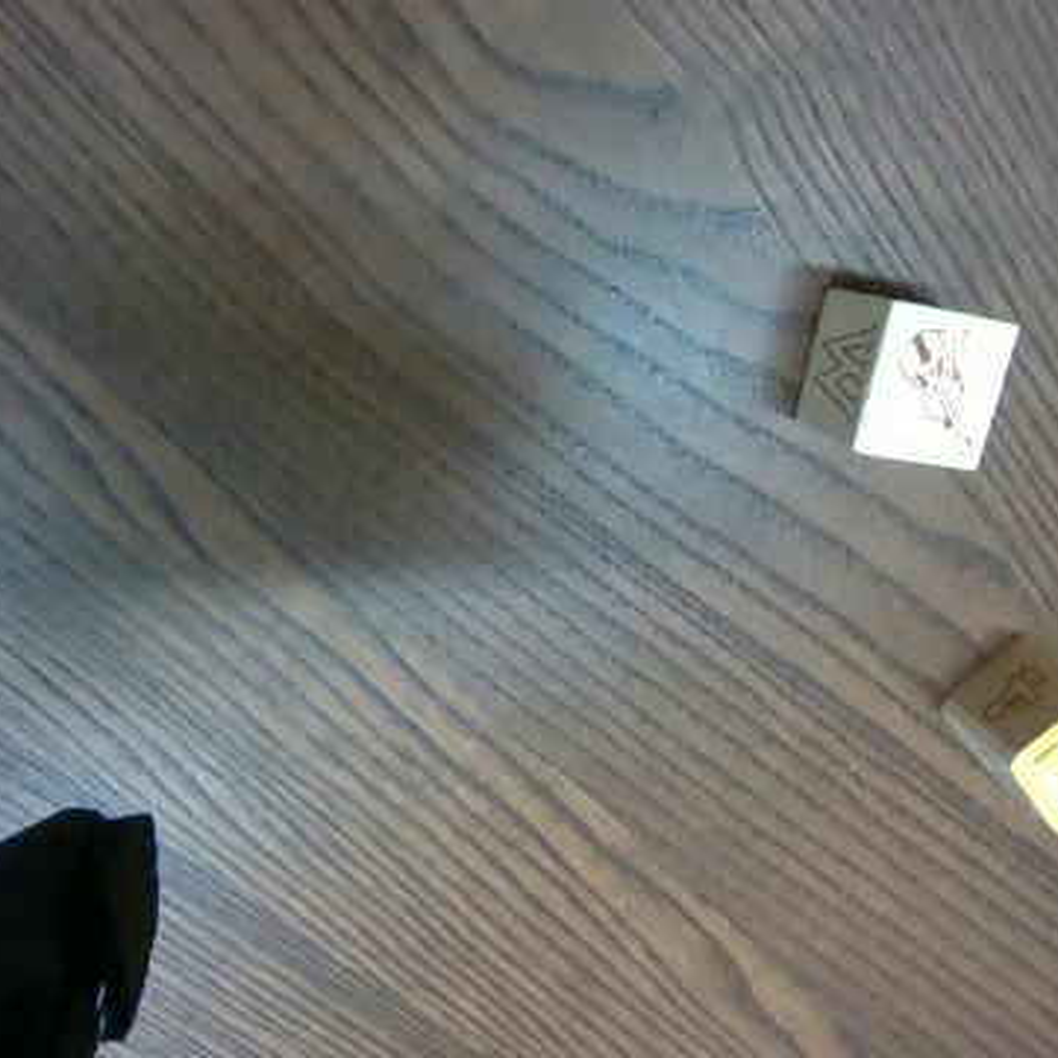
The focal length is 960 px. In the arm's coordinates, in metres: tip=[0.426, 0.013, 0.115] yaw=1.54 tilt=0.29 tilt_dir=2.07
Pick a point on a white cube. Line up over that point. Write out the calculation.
White cube: at (903, 380)
Spot straight below the gripper: (447, 518)
Gap right in the image ≈ 0.086 m
Gap up in the image ≈ 0.033 m
Image right, in the arm's axes = (cos(yaw), sin(yaw)) = (cos(1.54), sin(1.54)) = (0.031, 1.000)
Image up, in the arm's axes = (-sin(yaw), cos(yaw)) = (-1.000, 0.031)
Move = gap right * image right + gap up * image up = 0.086 * (0.031, 1.000) + 0.033 * (-1.000, 0.031) = (-0.030, 0.087) m
Target = tip + move = (0.426, 0.013) + (-0.030, 0.087) = (0.396, 0.100) m
Length of the move = sqrt((-0.030)^2 + 0.087^2) = 0.092 m
Lined up to begin with (within 0.02 m)? 0.092 >= 0.02, so no
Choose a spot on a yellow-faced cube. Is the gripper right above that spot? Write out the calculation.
Yellow-faced cube: at (1035, 718)
Spot straight below the gripper: (447, 518)
Gap right in the image ≈ 0.136 m
Gap up in the image ≈ -0.050 m
Image right, in the arm's axes = (cos(yaw), sin(yaw)) = (cos(1.54), sin(1.54)) = (0.031, 1.000)
Image up, in the arm's axes = (-sin(yaw), cos(yaw)) = (-1.000, 0.031)
Move = gap right * image right + gap up * image up = 0.136 * (0.031, 1.000) + (-0.050) * (-1.000, 0.031) = (0.054, 0.134) m
Target = tip + move = (0.426, 0.013) + (0.054, 0.134) = (0.480, 0.147) m
Length of the move = sqrt(0.054^2 + 0.134^2) = 0.144 m
Lined up (within 0.02 m)? 0.144 >= 0.02, so no
